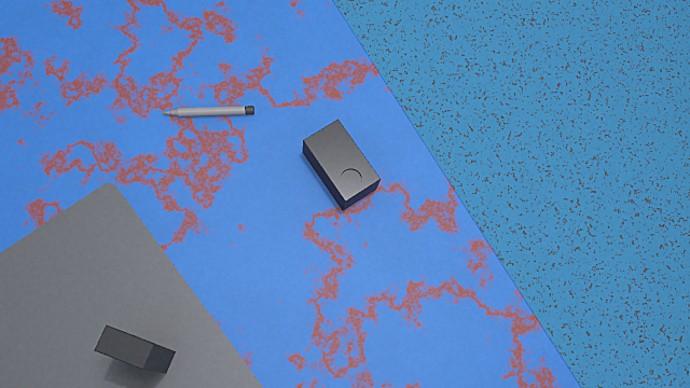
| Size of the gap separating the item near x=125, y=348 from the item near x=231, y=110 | 0.209 m |
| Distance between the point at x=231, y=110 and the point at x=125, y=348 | 0.257 m |
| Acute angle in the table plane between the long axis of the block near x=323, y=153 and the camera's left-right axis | 56° |
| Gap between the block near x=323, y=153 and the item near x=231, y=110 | 0.060 m |
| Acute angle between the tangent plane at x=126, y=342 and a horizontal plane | 0° |
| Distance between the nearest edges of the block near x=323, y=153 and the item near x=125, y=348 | 0.198 m |
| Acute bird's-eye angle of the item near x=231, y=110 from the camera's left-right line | 4° |
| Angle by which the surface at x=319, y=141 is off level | 0° |
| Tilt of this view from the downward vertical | 16° |
